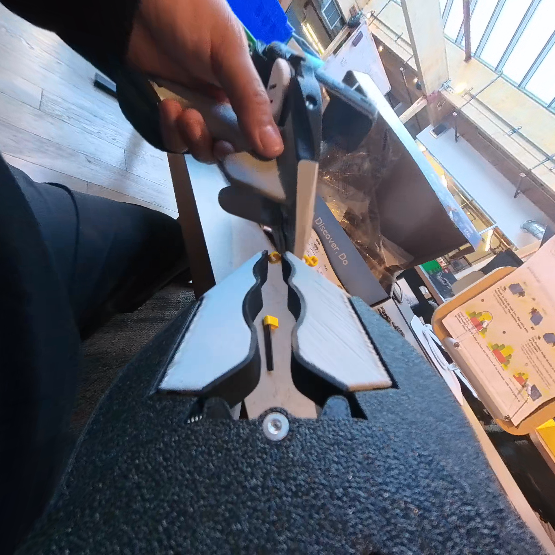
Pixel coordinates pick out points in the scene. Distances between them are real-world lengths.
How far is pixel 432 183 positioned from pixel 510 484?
72.1cm

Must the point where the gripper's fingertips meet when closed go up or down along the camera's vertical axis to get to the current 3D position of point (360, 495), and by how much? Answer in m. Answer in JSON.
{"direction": "down", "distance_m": 0.053}

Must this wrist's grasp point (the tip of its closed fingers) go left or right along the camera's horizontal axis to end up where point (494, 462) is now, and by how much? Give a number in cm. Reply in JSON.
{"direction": "right", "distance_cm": 49.4}

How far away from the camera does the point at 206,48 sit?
133mm

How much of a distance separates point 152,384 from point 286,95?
18.9cm

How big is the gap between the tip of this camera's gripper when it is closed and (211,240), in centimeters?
9.4

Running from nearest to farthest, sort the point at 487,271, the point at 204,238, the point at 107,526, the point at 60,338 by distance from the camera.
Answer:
the point at 107,526 → the point at 60,338 → the point at 204,238 → the point at 487,271

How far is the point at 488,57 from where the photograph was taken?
4.988 m

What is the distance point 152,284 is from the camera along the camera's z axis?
348mm

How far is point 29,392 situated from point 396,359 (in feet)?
0.580

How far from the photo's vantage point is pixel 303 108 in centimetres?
14.5

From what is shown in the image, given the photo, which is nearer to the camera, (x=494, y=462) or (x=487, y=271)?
(x=494, y=462)

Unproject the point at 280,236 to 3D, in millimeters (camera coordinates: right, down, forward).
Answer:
(2, -31, 174)

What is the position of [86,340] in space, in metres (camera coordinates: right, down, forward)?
(-0.552, 0.183, 0.672)

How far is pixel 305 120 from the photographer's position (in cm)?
14.6

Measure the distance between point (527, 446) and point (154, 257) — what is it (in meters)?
2.271

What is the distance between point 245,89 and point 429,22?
725.4cm

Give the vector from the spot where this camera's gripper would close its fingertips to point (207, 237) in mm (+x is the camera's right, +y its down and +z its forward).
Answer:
(-65, -24, 64)

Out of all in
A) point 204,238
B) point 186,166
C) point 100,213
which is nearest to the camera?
point 204,238

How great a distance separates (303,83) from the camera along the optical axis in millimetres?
147

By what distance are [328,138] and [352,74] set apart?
201mm

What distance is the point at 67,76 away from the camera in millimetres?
1158

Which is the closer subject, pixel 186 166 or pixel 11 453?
pixel 11 453

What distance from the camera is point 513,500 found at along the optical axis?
0.480 meters

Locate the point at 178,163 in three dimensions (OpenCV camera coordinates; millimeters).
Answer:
(-113, -131, 267)

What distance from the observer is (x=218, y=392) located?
6.4 cm

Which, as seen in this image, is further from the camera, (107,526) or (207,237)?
(207,237)
